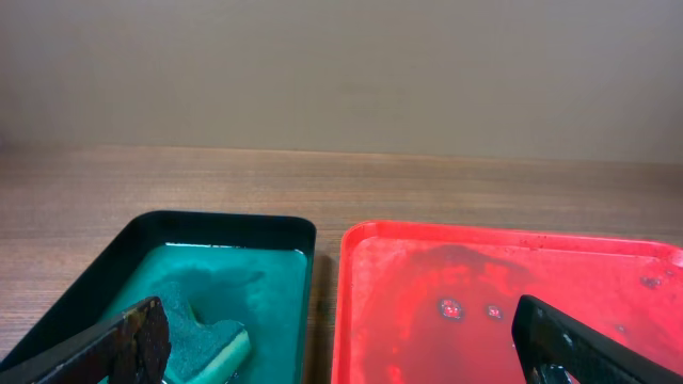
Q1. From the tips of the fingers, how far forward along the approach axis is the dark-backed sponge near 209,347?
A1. 102 mm more.

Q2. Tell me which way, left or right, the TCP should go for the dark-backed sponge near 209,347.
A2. Left!

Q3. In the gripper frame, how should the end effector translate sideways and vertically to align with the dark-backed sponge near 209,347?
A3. It's 95 mm left and 136 mm down in the gripper's frame.

